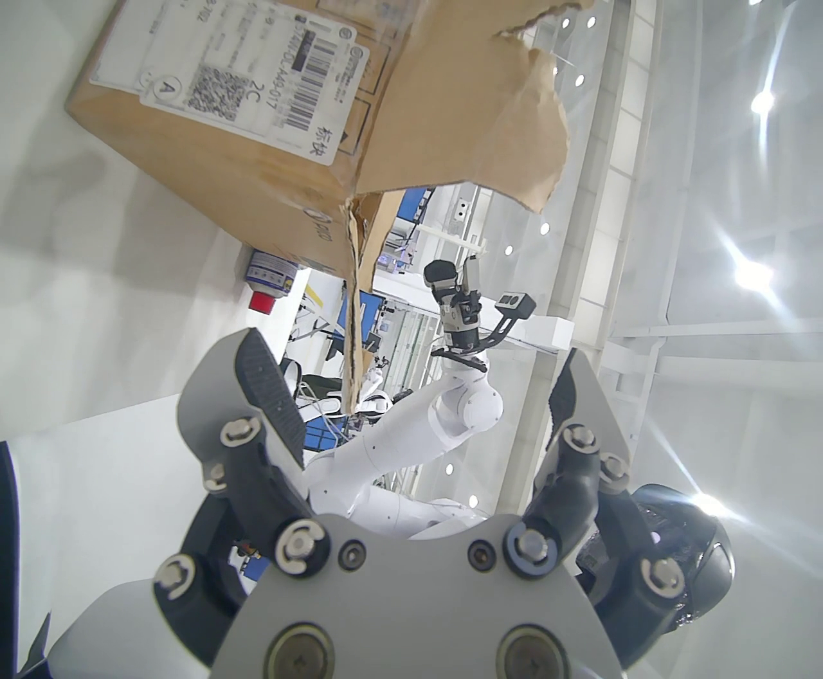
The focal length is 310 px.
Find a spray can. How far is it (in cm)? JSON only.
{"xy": [270, 276], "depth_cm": 44.2}
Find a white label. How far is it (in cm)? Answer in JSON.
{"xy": [272, 74], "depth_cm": 15.4}
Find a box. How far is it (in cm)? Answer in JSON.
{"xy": [452, 99], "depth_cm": 13.4}
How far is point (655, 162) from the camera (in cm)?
485.1
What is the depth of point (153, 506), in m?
0.370
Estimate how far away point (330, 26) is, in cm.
15.9
